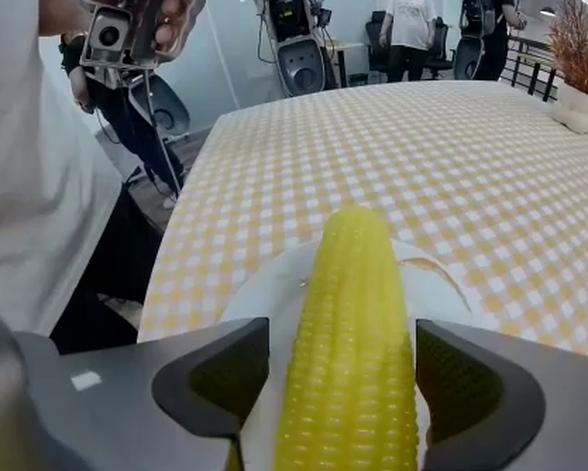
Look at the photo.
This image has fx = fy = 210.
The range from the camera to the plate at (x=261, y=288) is 14.6 centimeters.
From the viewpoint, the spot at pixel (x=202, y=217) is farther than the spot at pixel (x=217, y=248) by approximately 3.2 centimeters.
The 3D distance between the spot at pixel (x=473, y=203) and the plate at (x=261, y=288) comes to 19.0 centimeters.
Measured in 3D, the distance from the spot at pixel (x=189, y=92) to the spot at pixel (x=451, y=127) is 304.0 centimeters.
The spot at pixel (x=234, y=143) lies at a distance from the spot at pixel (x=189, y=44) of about 284.9 centimeters.
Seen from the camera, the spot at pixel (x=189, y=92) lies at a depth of 228.2 centimeters.
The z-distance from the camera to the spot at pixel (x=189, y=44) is 190.0 centimeters.
